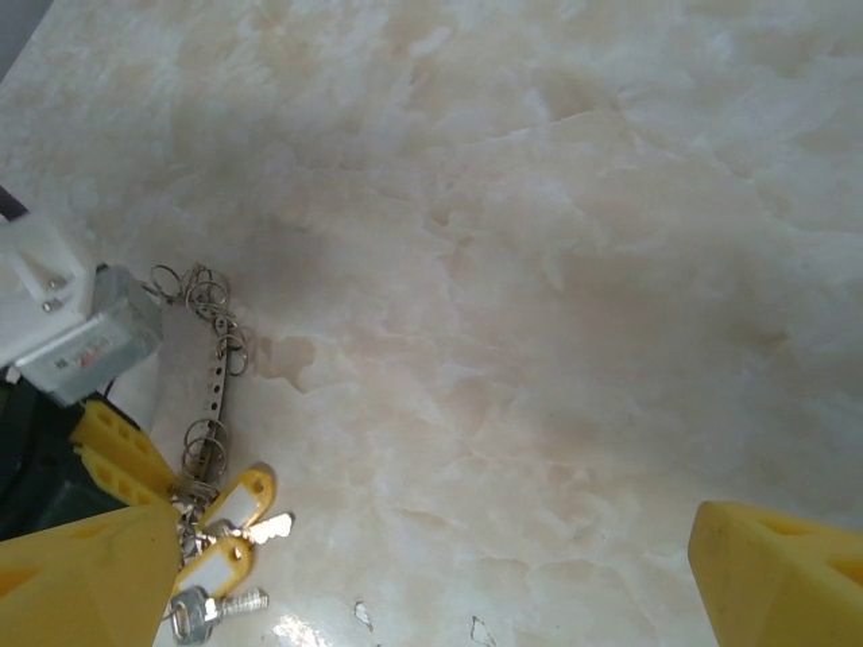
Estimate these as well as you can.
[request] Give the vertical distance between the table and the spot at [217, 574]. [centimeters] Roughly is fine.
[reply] about 0 cm
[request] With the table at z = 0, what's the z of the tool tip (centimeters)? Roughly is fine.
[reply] about 12 cm
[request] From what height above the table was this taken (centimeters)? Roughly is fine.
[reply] about 22 cm
